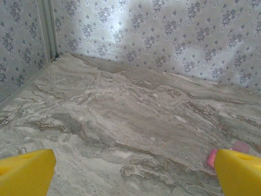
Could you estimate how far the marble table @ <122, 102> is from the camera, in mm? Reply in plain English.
That's 458 mm.
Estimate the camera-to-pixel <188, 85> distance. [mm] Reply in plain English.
That's 587 mm.
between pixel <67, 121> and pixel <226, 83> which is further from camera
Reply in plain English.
The more distant is pixel <226, 83>.
